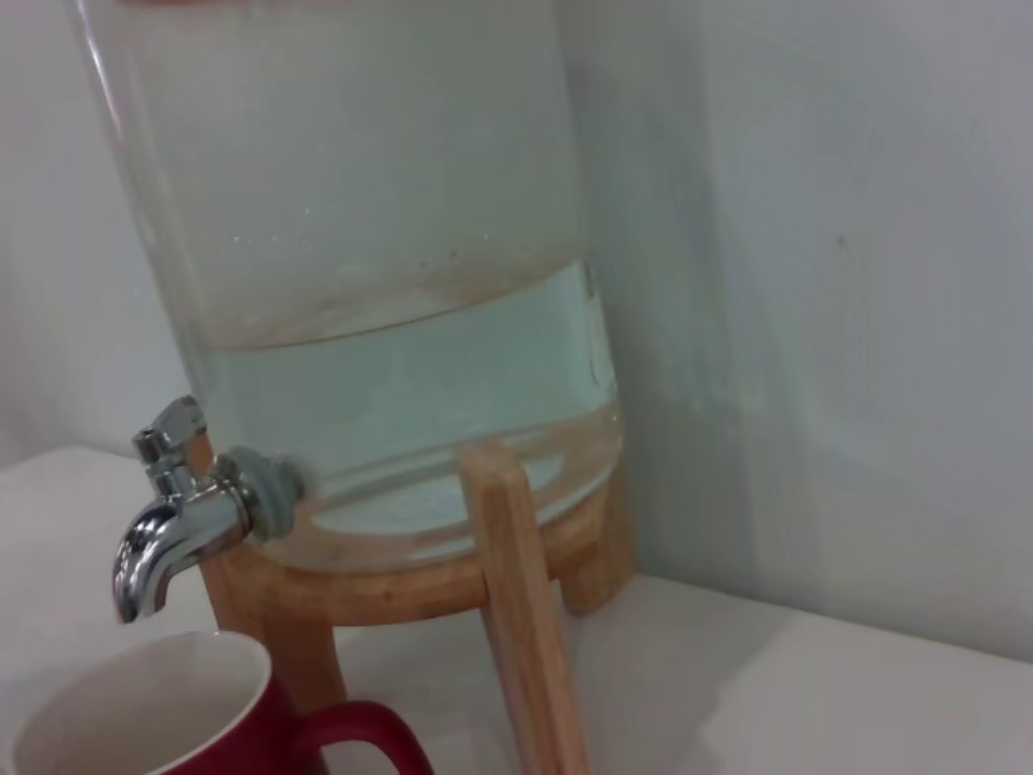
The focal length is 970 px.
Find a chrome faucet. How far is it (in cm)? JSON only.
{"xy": [170, 535], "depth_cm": 30.2}
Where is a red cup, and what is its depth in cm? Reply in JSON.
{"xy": [163, 717], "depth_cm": 33.0}
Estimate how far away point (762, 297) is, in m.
0.396
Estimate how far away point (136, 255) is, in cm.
69.4
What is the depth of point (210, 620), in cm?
53.7
